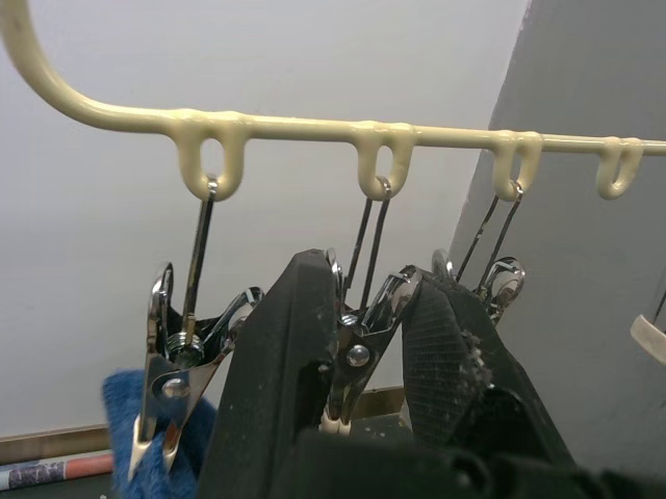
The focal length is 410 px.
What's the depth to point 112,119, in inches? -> 3.7 inches.
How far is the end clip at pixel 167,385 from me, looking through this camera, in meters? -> 0.113 meters.
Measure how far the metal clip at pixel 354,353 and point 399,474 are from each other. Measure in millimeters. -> 52 millimeters.
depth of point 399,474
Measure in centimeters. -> 4.8 centimeters.
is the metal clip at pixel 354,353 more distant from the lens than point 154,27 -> No.
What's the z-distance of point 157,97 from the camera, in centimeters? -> 51.6 centimeters.
